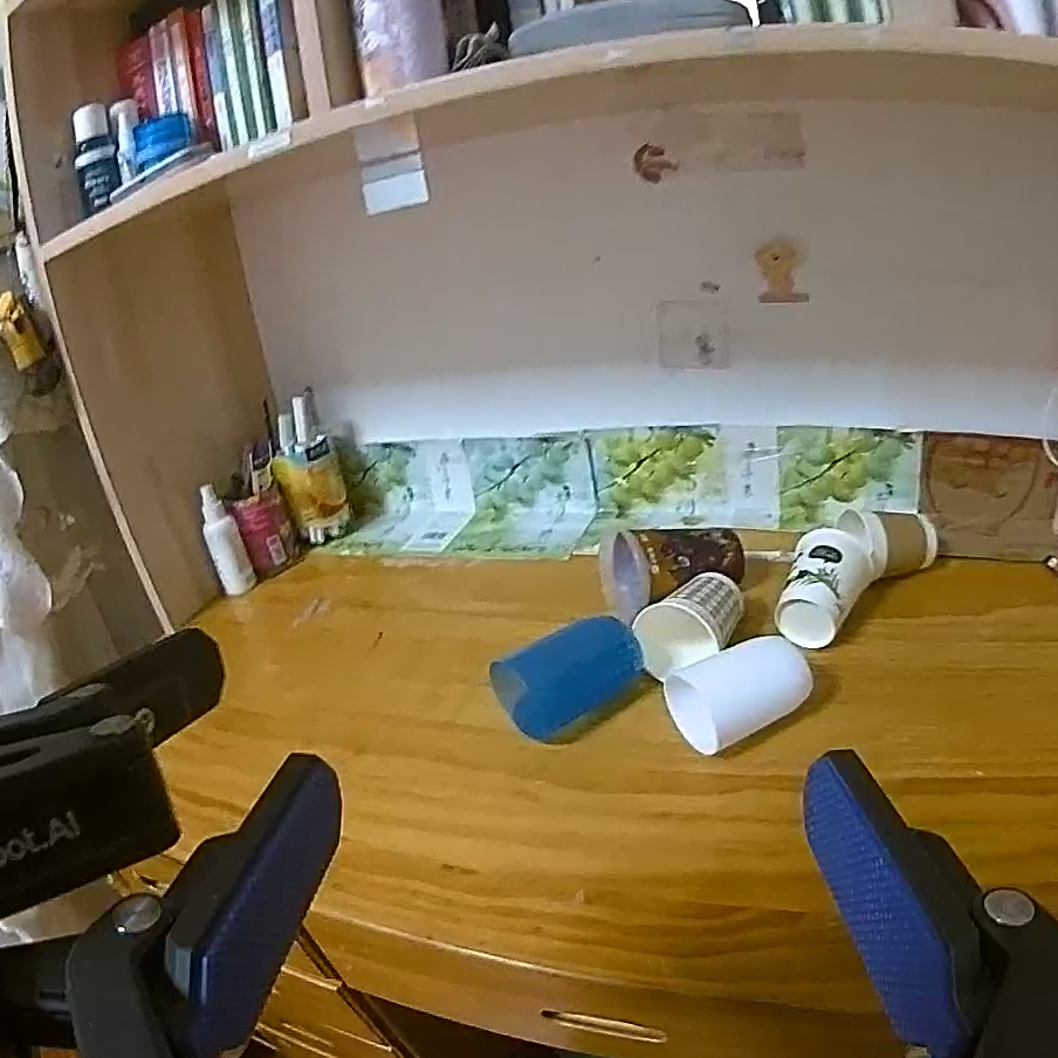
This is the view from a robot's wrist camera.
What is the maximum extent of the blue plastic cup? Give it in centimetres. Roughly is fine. 11 centimeters
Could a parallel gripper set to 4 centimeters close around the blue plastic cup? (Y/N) N
